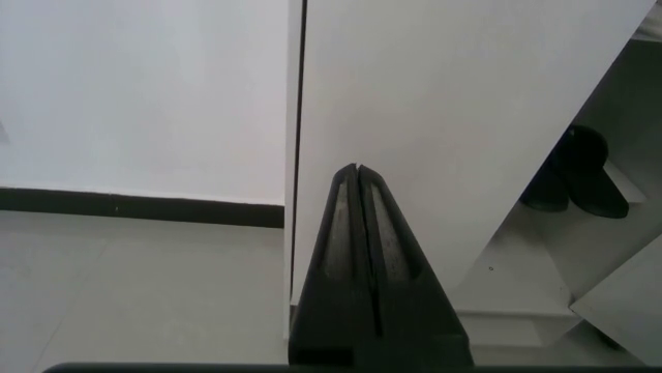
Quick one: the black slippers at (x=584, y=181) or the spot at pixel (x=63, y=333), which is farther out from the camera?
the spot at pixel (x=63, y=333)
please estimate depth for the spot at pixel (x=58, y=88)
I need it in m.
roughly 0.553 m
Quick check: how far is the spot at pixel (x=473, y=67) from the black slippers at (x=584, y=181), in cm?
roughly 31.4 cm
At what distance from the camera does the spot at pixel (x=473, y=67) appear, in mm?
roughly 243 mm
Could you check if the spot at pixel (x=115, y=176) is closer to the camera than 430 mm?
nope
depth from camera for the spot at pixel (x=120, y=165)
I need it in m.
roughly 0.656 m
